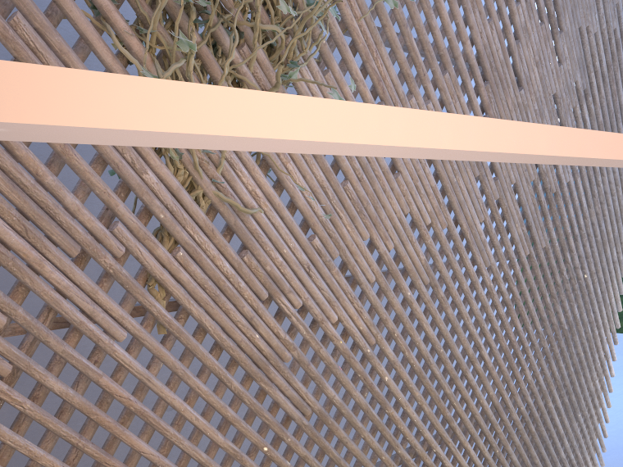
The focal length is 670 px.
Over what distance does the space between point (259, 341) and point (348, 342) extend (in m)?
2.36

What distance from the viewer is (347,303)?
239 cm

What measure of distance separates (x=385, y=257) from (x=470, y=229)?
0.65 metres

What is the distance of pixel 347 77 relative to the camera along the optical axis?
4.41m

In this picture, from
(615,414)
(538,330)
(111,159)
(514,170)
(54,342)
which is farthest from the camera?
(615,414)

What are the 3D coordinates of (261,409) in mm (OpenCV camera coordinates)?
(-155, 503, 2040)

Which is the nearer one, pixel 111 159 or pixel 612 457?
pixel 111 159

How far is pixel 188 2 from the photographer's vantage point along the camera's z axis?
1.89 m

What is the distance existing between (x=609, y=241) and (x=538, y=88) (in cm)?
142

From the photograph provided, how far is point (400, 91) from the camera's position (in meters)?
2.66

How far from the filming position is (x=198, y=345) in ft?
6.16

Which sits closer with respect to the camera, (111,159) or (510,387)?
(111,159)

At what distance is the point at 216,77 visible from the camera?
2008mm

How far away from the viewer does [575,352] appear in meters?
4.11

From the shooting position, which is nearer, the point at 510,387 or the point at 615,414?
the point at 510,387

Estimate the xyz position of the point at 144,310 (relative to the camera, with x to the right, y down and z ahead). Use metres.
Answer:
(-0.45, 0.19, 1.88)

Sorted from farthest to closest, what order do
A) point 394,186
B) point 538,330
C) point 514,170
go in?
point 538,330 > point 514,170 > point 394,186

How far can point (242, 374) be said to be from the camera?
3.75 meters

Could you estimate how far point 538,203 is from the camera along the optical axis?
3.74 meters

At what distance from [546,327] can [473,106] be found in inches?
52.4

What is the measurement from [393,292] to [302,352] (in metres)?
0.66

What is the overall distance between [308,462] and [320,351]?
0.38 m

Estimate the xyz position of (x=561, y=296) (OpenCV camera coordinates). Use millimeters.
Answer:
(1399, 330, 3929)
